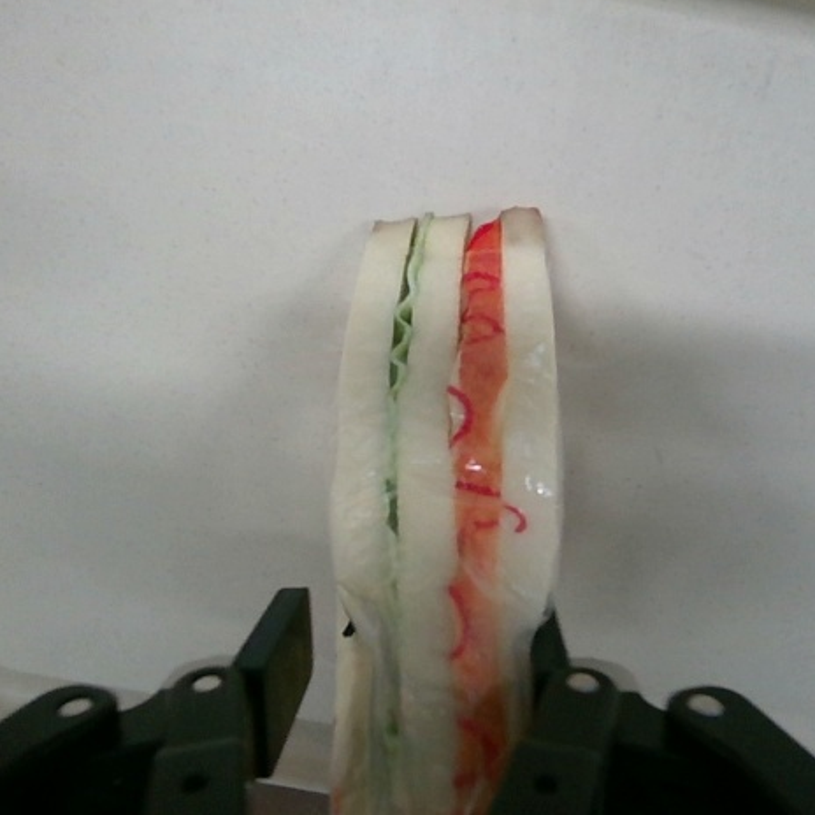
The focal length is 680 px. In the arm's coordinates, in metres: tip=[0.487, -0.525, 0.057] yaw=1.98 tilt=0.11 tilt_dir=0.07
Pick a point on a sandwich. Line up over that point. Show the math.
Sandwich: at (445, 501)
Where the gripper would land: (418, 620)
Error right in the picture: about 0.008 m
Error up in the picture: about 0.038 m
Picture right, in the arm's axes = (cos(yaw), sin(yaw)) = (cos(1.98), sin(1.98)) = (-0.398, 0.917)
Picture up, in the arm's axes = (-sin(yaw), cos(yaw)) = (-0.917, -0.398)
Move = error right * picture right + error up * picture up = 0.008 * (-0.398, 0.917) + 0.038 * (-0.917, -0.398) = (-0.038, -0.008) m
Target = tip + move = (0.487, -0.525) + (-0.038, -0.008) = (0.449, -0.533) m
Distance to move = sqrt((-0.038)^2 + (-0.008)^2) = 0.039 m
Lined up to begin with (within 0.02 m)? 0.039 >= 0.02, so no
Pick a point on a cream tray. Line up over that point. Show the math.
Cream tray: at (778, 236)
Where the gripper would land: (418, 620)
Error right in the picture: about 0.096 m
Error up in the picture: about 0.087 m
Picture right, in the arm's axes = (cos(yaw), sin(yaw)) = (cos(1.98), sin(1.98)) = (-0.398, 0.917)
Picture up, in the arm's axes = (-sin(yaw), cos(yaw)) = (-0.917, -0.398)
Move = error right * picture right + error up * picture up = 0.096 * (-0.398, 0.917) + 0.087 * (-0.917, -0.398) = (-0.118, 0.053) m
Target = tip + move = (0.487, -0.525) + (-0.118, 0.053) = (0.369, -0.472) m
Distance to move = sqrt((-0.118)^2 + 0.053^2) = 0.129 m
Lined up to begin with (within 0.02 m)? 0.129 >= 0.02, so no
